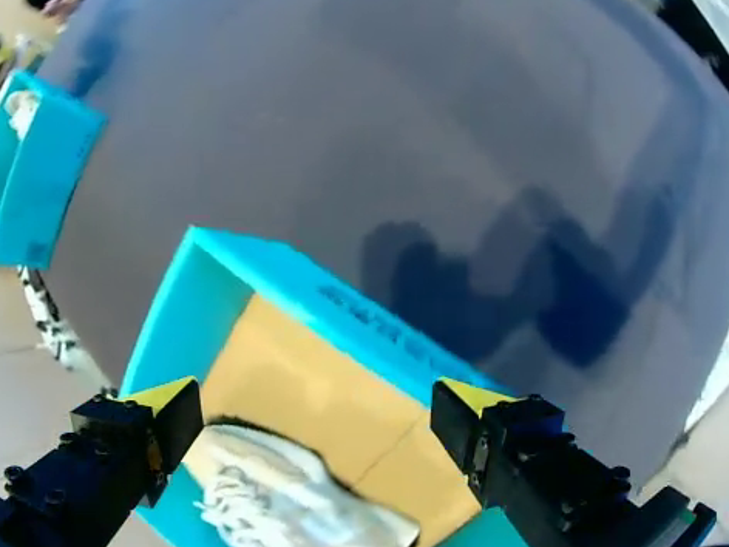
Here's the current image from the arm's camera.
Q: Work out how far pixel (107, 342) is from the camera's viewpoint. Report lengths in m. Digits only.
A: 0.367
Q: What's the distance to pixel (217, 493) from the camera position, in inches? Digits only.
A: 9.5
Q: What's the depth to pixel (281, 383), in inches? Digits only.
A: 12.5
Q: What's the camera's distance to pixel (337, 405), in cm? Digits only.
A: 31.0
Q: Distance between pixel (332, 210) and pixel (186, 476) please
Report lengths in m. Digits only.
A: 0.333
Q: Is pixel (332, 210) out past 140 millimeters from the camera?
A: Yes
